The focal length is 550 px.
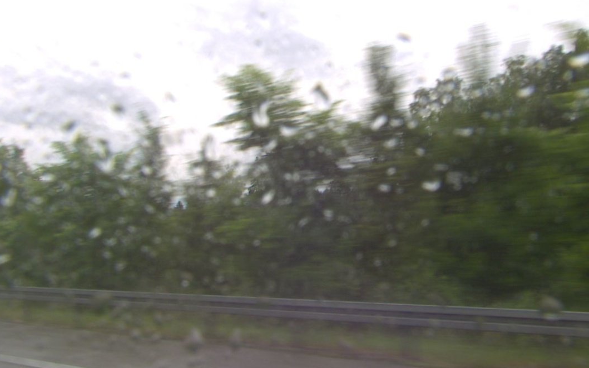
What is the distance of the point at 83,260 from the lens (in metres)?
15.7

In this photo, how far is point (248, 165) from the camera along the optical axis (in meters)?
13.6

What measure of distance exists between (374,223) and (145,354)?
5935mm

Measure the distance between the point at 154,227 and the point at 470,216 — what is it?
957cm

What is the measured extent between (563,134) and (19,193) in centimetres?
1839

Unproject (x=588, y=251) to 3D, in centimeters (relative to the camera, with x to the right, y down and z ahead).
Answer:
(481, 106, 879)

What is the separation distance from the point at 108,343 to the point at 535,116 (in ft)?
28.9

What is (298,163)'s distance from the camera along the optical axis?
1245 centimetres

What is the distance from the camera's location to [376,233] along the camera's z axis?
11122 millimetres

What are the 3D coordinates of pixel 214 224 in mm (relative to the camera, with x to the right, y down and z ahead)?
(-2069, 1029, 14270)

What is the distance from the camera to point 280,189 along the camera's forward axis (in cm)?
1299

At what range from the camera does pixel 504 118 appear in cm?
1072

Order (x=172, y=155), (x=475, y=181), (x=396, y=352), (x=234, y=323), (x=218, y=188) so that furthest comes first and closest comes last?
(x=172, y=155) > (x=218, y=188) > (x=234, y=323) > (x=475, y=181) > (x=396, y=352)

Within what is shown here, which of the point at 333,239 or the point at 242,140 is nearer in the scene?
the point at 333,239

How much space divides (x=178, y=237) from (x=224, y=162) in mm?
2321

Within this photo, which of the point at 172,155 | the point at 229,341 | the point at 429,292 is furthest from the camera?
the point at 429,292

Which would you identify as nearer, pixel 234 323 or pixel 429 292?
pixel 234 323

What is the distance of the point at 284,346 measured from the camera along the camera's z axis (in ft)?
30.1

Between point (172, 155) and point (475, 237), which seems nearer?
point (475, 237)

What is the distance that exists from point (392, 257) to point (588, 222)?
3772mm

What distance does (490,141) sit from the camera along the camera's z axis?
409 inches

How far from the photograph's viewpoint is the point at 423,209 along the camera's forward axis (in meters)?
10.4

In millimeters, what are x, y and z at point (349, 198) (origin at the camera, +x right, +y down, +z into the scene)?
(1258, 320, 12494)
